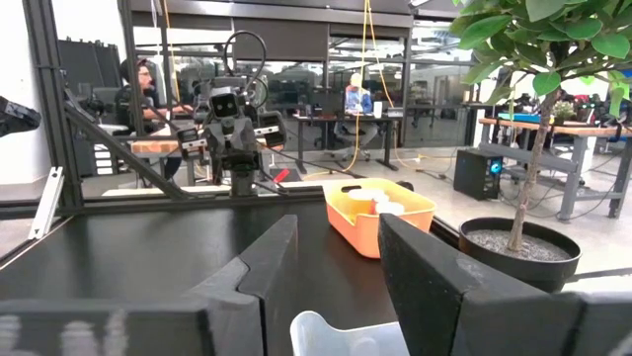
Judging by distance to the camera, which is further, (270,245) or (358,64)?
(358,64)

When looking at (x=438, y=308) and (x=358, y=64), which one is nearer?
(x=438, y=308)

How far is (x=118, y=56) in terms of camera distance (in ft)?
11.395

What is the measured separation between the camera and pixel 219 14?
160.18 inches

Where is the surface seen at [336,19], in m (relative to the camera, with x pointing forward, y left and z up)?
(4.468, -0.307, 2.164)

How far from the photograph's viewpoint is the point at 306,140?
4.304 meters

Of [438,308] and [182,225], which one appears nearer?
[438,308]

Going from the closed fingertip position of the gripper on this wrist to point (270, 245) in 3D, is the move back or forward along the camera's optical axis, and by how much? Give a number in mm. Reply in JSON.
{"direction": "back", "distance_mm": 28}

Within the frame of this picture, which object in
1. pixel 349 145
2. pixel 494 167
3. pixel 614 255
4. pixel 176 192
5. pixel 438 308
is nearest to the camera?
pixel 438 308

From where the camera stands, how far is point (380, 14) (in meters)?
4.592

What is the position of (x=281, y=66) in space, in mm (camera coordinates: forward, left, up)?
(4406, 443, 1478)

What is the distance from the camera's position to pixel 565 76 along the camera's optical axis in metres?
0.278

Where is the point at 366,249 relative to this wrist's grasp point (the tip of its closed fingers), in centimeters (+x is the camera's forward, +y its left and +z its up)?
(39.1, -7.1, -9.8)

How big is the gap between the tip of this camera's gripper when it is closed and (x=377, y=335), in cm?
21.3

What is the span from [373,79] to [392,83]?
0.303m

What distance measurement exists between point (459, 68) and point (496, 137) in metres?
1.908

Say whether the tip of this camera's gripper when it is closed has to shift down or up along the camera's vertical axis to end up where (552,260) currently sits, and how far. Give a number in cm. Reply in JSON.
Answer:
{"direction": "down", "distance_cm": 7.2}

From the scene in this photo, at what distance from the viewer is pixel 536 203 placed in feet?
9.912

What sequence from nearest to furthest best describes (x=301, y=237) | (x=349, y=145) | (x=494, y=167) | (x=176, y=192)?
(x=301, y=237) < (x=176, y=192) < (x=494, y=167) < (x=349, y=145)

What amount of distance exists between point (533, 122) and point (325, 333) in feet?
11.421

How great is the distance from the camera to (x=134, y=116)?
166.5cm

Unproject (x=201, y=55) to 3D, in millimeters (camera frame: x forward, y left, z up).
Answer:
(4054, 1422, 1502)

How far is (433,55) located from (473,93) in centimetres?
123.0

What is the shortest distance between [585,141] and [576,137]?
0.298ft

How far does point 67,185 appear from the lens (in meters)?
0.648

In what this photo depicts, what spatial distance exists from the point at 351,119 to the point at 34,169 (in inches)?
140.29

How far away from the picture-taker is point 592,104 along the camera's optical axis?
2820 millimetres
